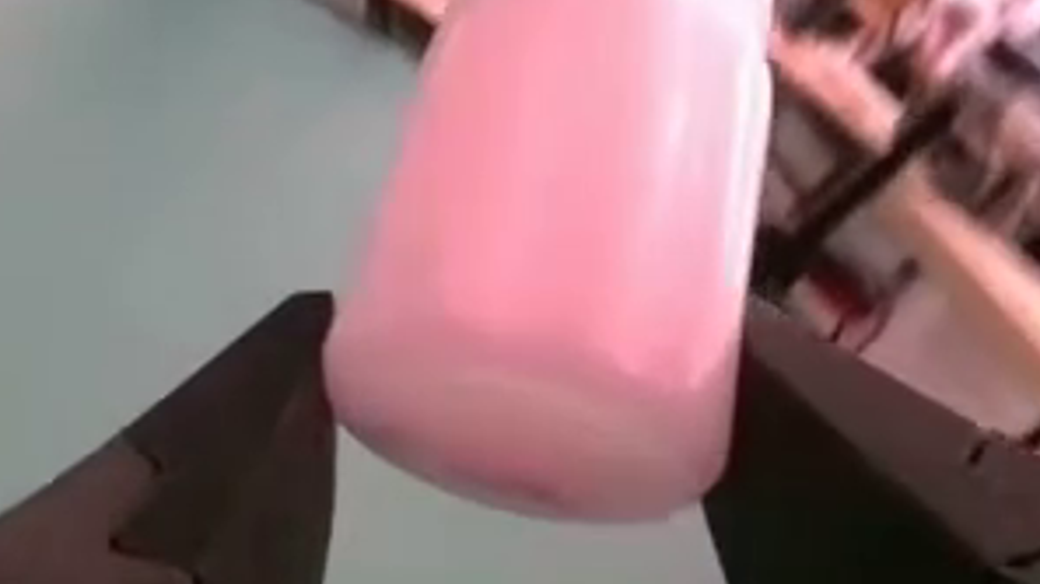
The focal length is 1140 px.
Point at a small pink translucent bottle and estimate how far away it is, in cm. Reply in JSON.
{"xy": [534, 344], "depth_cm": 8.4}
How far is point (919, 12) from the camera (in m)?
3.178
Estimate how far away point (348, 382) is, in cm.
8.8
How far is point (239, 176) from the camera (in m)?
0.395
